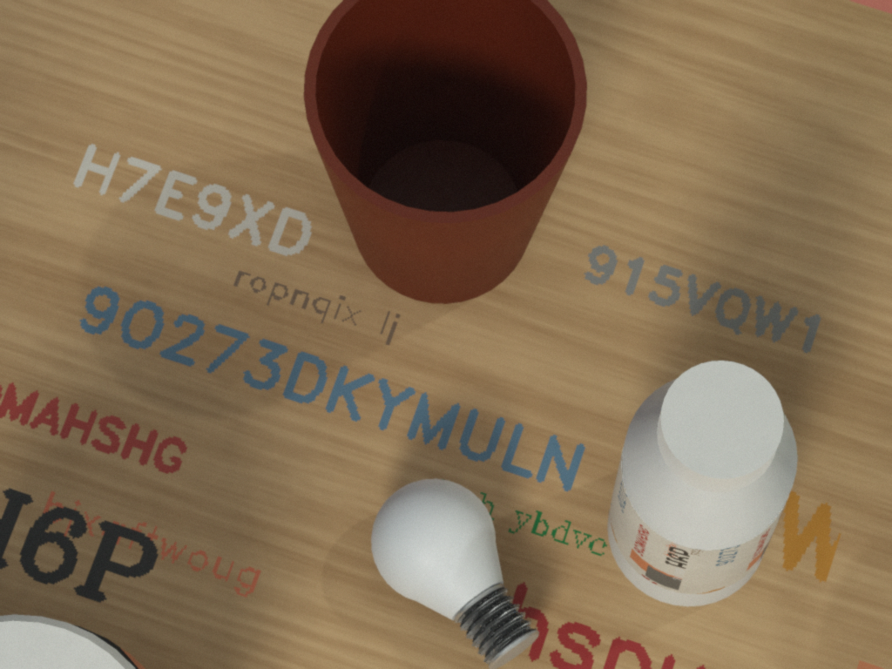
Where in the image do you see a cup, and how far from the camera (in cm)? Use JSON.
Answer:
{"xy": [444, 133], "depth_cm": 93.3}

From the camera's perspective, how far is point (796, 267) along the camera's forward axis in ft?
3.05

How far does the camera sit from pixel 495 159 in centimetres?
93.5

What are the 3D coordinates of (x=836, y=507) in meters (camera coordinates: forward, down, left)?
(0.909, 0.048, -0.107)

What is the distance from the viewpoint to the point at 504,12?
0.86 meters

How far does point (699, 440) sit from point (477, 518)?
94 millimetres

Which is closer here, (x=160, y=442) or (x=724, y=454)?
(x=724, y=454)

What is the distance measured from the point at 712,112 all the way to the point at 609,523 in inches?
5.00

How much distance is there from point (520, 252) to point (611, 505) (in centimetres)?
7.4

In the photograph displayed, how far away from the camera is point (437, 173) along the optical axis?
933 millimetres

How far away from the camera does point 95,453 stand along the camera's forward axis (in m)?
0.91

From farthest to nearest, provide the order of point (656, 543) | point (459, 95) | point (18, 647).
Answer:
1. point (459, 95)
2. point (656, 543)
3. point (18, 647)

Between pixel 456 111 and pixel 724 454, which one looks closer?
pixel 724 454

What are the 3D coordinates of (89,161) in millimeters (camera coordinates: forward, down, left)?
(938, -49, 101)

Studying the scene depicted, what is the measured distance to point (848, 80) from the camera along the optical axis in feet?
3.11

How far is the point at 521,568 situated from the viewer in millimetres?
903

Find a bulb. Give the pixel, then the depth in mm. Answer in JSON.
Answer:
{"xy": [450, 564], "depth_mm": 873}

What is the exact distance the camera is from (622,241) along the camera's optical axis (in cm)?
93.2

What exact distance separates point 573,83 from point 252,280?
130 millimetres
